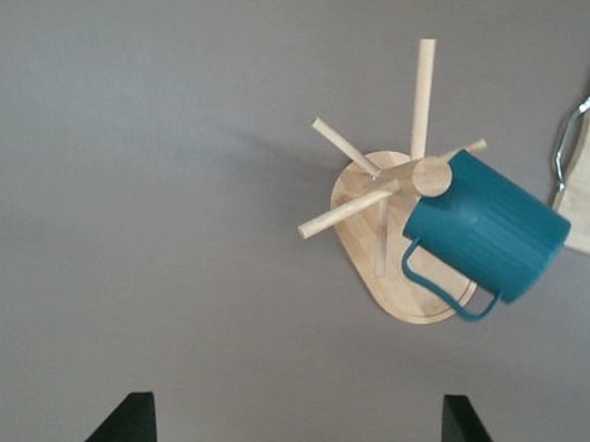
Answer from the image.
Checking: how far is the point at 373,84 from my camera right now?
Approximately 57.0 cm

Checking: how far is the point at 458,186 from my camera right now?
Approximately 32.6 cm

Checking: how far is the point at 451,70 from my camera right now?
Approximately 56.6 cm

